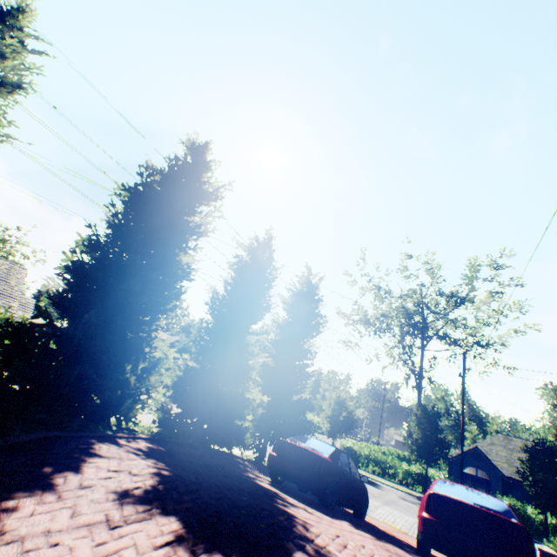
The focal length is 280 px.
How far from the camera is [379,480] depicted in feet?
76.0

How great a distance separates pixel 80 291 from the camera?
763 cm

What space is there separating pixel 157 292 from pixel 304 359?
10725mm

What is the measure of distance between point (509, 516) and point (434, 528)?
5.12ft

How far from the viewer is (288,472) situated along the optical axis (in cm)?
763

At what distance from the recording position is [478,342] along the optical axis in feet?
83.1

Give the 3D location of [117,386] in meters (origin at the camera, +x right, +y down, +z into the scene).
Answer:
(-4.29, 2.88, 7.41)

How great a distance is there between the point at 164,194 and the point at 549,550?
1518cm

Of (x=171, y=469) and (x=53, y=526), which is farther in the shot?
(x=171, y=469)

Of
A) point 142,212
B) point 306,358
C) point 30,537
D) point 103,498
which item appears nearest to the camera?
point 30,537

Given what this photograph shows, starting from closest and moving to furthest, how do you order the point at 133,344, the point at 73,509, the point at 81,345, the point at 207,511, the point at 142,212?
1. the point at 73,509
2. the point at 207,511
3. the point at 81,345
4. the point at 133,344
5. the point at 142,212

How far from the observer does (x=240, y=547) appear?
3309mm

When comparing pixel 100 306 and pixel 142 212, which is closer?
pixel 100 306

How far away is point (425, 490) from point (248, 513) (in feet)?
81.7

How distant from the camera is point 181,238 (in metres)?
9.31

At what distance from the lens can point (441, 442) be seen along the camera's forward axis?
22.3 meters

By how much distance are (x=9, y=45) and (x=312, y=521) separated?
11.6 metres

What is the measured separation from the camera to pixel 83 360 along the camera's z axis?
299 inches

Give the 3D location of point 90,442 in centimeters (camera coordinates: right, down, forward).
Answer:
(-355, 309, 525)

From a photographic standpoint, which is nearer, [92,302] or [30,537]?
[30,537]

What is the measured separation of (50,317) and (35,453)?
3543 mm

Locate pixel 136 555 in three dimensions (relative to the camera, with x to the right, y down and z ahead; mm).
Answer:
(-1336, 2603, 2615)

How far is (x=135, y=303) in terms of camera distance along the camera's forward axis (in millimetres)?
8445
